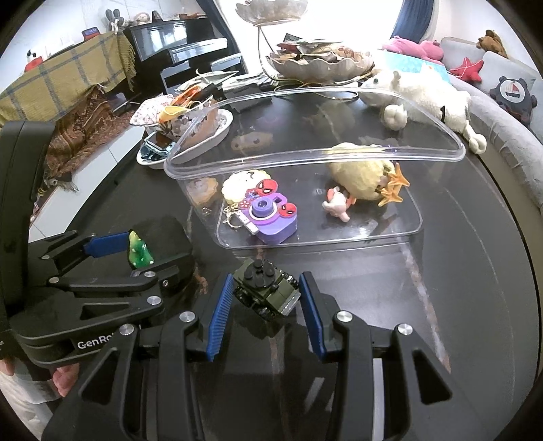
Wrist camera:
Which sits closer to the camera, the point at 194,188 or the point at 245,134, in this frame? Answer in a sentence.
The nearer one is the point at 194,188.
Could you estimate how far the point at 181,228 is from the camera? No need to be exact. Answer in a sentence.
It's roughly 16 cm from the lens.
I want to know how far the point at 117,219 is from the camera. No need to be exact. Answer in a sentence.
It's about 27 cm away.
I want to know how far the point at 365,237 is from the camera. No need to be exact. Answer in a sentence.
It's roughly 17 cm from the lens.
How much is the distance from the point at 128,155 to the point at 181,228? No need to be exact. Answer in a sentence.
It comes to 135 cm.
